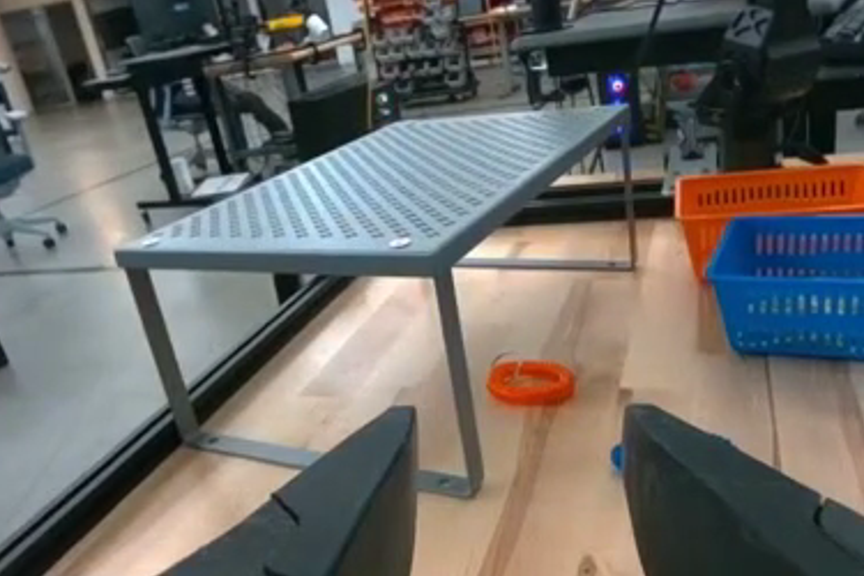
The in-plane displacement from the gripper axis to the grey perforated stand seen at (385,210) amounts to 50 mm left and 37 mm down.
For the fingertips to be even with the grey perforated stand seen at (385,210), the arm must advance 304 mm.
